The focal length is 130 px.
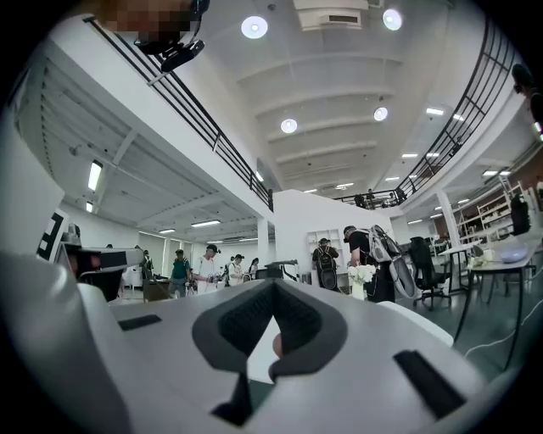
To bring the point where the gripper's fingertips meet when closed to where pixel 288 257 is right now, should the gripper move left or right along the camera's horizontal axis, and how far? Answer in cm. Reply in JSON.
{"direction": "right", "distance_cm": 55.2}

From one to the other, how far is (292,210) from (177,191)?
367.7 cm

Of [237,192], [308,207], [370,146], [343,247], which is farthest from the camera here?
[370,146]

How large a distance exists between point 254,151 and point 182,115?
3377 millimetres

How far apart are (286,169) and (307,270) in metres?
5.981

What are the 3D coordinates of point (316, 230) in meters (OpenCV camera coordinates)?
(1.448, 0.519, 4.153)

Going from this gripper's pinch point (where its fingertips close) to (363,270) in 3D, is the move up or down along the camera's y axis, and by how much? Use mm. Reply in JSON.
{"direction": "down", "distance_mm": 283}

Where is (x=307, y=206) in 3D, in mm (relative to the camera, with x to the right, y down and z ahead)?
(1270, -335, 4585)

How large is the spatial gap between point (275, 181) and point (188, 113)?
5463 millimetres

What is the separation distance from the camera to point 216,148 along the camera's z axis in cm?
241.3

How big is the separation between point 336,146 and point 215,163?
6.550m

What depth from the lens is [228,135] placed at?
10.050 feet

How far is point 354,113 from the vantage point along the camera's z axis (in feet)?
13.760

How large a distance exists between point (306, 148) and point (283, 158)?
137.4 cm

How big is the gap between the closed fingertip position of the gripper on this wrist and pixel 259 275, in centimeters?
230.6

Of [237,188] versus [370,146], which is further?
[370,146]

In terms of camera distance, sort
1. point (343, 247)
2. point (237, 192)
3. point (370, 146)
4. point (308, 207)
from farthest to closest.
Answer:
point (370, 146) → point (308, 207) → point (343, 247) → point (237, 192)

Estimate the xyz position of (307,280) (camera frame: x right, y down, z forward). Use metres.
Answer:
(0.998, 1.886, 3.386)

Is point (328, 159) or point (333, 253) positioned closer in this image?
point (333, 253)

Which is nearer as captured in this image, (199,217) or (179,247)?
(199,217)

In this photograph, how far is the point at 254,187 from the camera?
410.3 cm

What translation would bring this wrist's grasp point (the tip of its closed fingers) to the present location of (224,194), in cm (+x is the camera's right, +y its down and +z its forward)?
(-97.2, -47.9, 237.7)

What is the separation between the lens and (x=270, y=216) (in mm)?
4593

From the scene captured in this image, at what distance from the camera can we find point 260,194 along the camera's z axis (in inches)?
178.24

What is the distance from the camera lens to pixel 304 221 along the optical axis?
4.435 metres

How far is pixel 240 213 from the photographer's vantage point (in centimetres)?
421.3

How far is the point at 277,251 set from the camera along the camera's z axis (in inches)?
174.31
